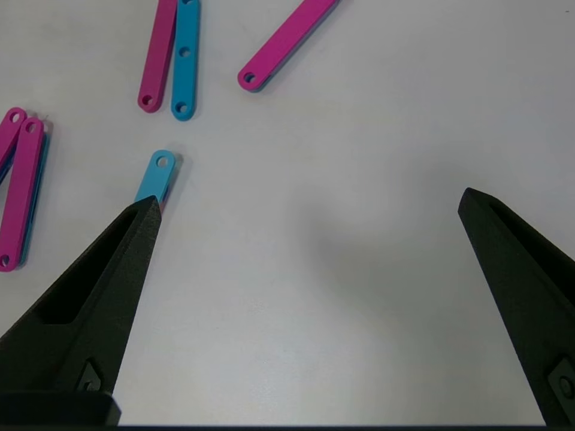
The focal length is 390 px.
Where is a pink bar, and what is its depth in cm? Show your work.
Pixel: (30, 135)
Opposite edges: (5, 271), (35, 118)
Span in the image = √((35 - 5)² + (271 - 118)²) = 156 px
Actual span ≈ 12.9 cm
Distance from the camera = focal length · actual span / span in the image = 390 · 12.9 / 156 = 32.2 cm
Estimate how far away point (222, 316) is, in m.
0.281
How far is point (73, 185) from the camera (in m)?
0.321
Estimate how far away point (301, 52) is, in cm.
31.6
